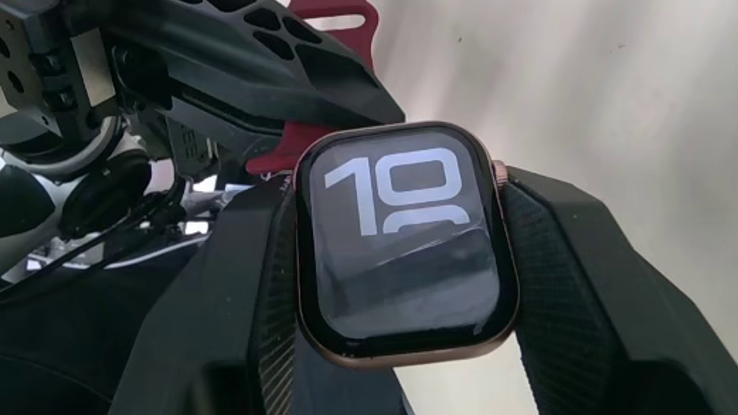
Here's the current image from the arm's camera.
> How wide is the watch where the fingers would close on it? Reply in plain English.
A gripper closing on the watch needs an opening of about 1.3 in.
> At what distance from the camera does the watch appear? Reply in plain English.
Measured from the camera, the watch is 3.5 in away.
